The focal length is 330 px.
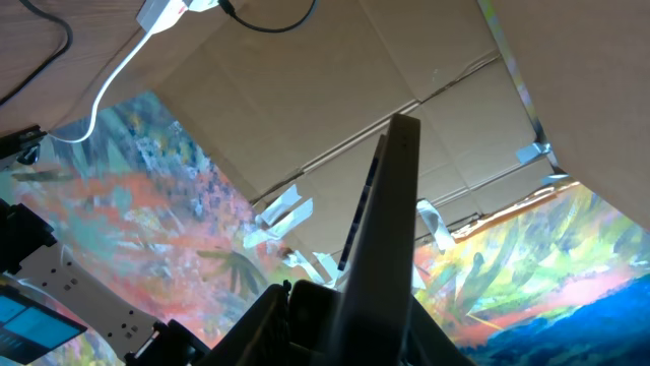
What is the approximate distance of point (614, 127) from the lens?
482 millimetres

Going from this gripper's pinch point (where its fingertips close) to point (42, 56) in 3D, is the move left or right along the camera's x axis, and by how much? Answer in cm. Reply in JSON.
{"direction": "left", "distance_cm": 31.9}

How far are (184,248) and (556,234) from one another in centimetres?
127.4

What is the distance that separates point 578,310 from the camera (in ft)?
3.815

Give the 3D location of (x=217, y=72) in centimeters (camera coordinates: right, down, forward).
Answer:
(-28.8, -29.5, 87.7)

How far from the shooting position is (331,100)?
885 mm

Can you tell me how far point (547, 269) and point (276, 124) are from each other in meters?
1.000

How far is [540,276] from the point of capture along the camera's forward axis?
3.629ft

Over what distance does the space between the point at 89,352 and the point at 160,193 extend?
1.078 m

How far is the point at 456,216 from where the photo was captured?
1028 millimetres

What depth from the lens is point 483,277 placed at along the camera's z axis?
44.89 inches

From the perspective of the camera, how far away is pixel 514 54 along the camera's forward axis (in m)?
0.700

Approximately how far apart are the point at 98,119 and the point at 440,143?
1026 millimetres

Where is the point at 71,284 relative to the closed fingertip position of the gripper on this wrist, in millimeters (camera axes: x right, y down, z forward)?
(-341, 101, 344)

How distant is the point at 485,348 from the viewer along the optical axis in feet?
4.349

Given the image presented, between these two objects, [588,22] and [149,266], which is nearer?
[588,22]

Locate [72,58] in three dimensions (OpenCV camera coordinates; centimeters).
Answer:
(-32.7, -16.2, 42.2)

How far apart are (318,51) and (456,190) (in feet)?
1.840

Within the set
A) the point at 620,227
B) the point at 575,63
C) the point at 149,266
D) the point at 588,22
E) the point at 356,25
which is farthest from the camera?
the point at 149,266

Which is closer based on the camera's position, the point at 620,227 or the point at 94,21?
the point at 94,21

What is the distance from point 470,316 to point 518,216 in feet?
1.555

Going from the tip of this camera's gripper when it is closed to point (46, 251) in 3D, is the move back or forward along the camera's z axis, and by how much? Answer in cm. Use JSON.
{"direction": "forward", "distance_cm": 34.8}

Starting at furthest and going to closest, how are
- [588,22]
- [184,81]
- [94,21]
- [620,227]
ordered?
1. [620,227]
2. [184,81]
3. [588,22]
4. [94,21]

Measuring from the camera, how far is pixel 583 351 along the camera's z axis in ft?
4.163

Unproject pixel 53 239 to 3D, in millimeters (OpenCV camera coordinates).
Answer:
(-382, 78, 457)

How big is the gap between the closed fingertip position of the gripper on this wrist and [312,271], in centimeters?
116.2

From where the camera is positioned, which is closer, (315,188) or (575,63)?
(575,63)
